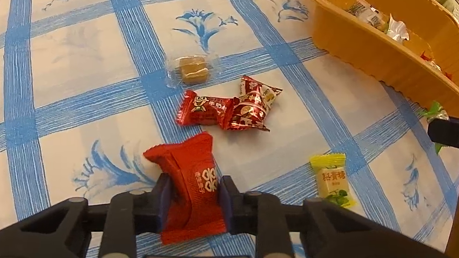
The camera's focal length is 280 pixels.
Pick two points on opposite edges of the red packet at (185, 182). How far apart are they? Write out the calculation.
Actual size: about 5.7 cm
Edges: (177, 143), (197, 238)
Size in pixels = sqrt((197 - 177)^2 + (238 - 143)^2) = 97 px
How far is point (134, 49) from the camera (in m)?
0.23
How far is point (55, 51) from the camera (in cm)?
22.5
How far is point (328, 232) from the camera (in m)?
0.07
